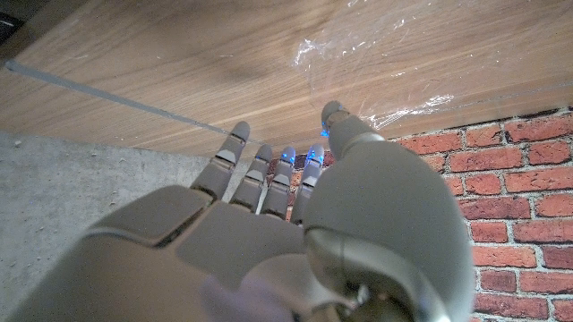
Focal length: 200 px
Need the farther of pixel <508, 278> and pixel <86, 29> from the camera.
pixel <508, 278>
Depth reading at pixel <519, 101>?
45.3 cm
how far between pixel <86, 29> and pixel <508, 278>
100.2 cm
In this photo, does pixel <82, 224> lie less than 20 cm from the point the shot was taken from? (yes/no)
no
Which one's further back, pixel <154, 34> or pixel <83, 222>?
pixel <83, 222>
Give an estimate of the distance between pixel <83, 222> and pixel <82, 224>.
0.3 cm
